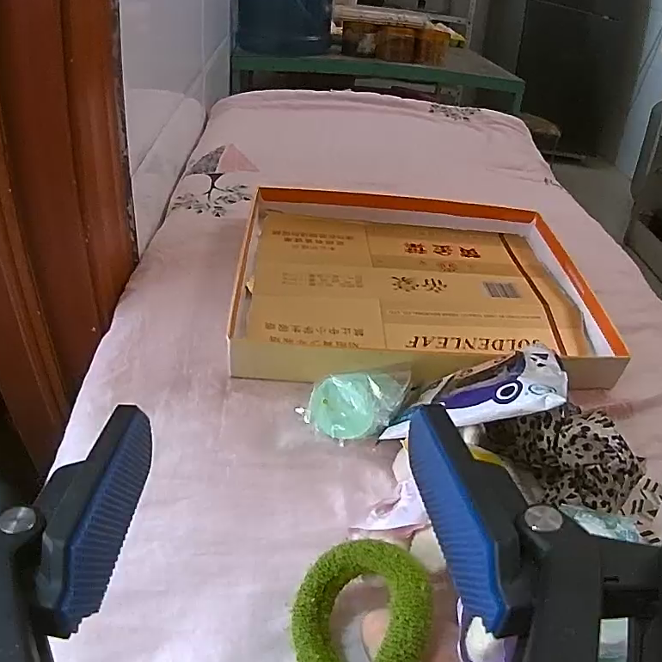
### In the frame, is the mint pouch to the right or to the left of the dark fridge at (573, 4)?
Left

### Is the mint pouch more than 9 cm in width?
No

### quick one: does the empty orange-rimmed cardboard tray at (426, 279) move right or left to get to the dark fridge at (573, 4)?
Right

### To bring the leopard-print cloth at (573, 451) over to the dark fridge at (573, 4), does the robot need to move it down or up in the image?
Up

